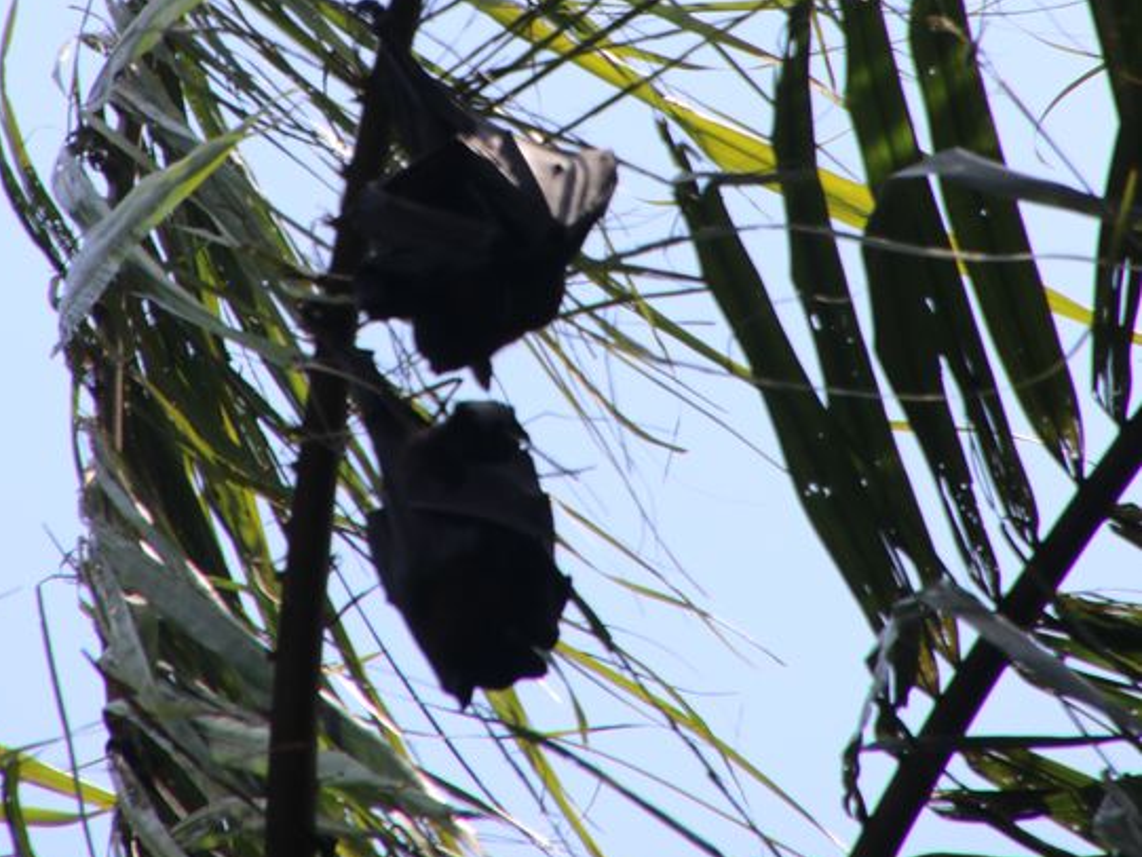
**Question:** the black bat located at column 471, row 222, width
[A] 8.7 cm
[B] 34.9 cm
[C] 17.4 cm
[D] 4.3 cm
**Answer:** C

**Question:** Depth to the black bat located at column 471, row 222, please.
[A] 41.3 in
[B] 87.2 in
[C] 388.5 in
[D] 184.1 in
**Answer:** B

